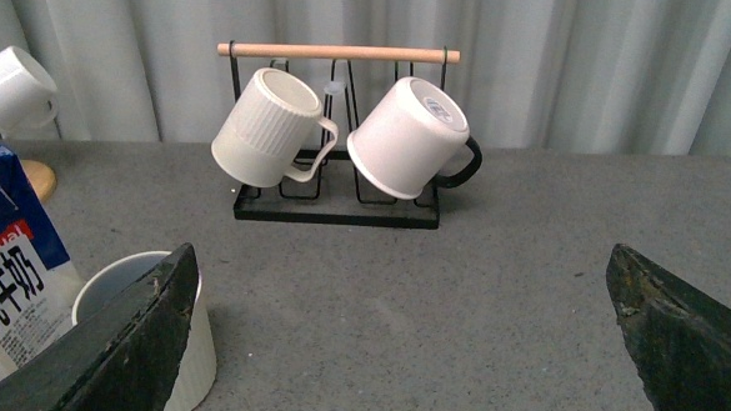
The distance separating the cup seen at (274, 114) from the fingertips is 14.6 inches.
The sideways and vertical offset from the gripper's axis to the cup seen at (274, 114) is 3.2 inches to the left and 5.4 inches down.
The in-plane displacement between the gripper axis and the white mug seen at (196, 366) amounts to 4.6 inches to the left and 9.4 inches down.
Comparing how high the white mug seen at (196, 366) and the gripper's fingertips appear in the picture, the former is lower.
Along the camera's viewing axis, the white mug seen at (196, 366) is 13.6 inches out.
